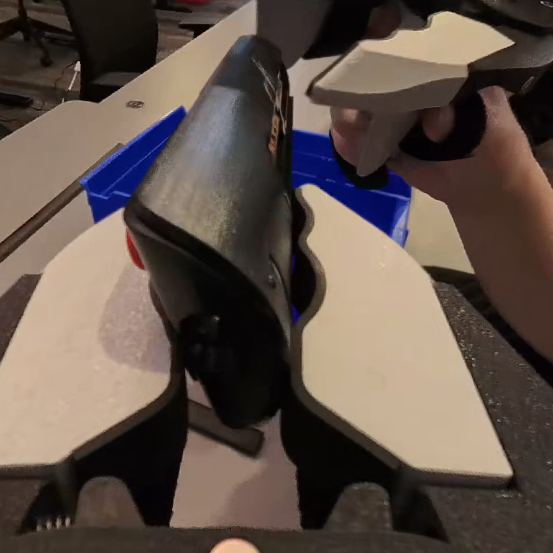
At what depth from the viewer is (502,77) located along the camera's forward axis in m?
0.176

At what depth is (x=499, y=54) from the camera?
0.177 metres

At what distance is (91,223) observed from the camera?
0.554 metres

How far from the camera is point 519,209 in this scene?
31.0 cm

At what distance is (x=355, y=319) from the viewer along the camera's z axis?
0.088 m

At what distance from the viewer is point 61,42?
317.9cm

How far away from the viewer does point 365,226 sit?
4.37 inches

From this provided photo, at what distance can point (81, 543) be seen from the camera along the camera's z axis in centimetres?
5.3
